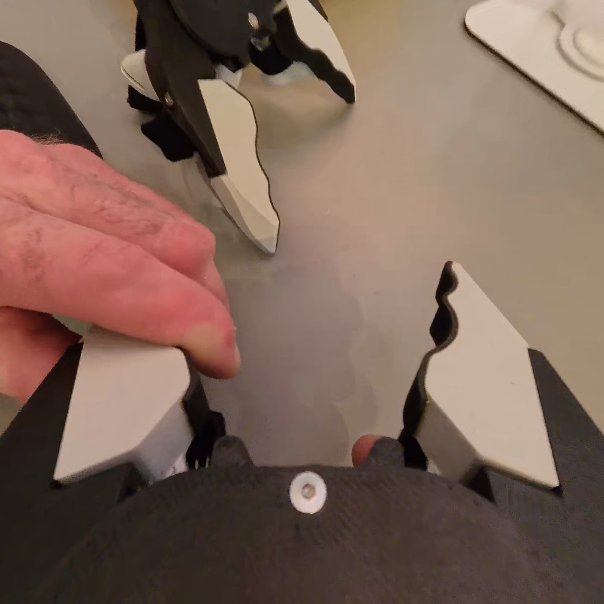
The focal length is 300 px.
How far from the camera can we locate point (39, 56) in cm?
23.7

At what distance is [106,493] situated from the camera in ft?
0.18

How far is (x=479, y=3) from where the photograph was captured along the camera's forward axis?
28.7 cm

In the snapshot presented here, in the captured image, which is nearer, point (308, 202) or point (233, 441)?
point (233, 441)

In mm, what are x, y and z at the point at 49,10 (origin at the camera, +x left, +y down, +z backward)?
(222, -257, -255)

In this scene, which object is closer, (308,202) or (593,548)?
(593,548)

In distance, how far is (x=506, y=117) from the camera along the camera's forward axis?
0.24m

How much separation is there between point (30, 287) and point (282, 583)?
7.7cm

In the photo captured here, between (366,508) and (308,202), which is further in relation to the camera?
(308,202)

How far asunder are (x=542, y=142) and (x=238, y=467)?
1.017 feet

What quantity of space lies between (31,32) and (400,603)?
412mm

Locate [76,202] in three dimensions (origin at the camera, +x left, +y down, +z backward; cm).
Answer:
(6.2, -2.8, -8.4)

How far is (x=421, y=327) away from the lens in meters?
0.18

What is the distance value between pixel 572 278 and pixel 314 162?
18.9cm

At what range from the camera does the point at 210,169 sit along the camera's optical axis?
0.488ft

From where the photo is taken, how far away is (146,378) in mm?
75

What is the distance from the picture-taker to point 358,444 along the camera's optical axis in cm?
15.6

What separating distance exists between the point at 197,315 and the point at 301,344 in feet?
0.32

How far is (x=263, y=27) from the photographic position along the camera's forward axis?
149 millimetres

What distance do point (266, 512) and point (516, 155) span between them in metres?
0.29

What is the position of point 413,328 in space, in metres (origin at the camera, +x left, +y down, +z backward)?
(-0.066, 0.015, -0.181)
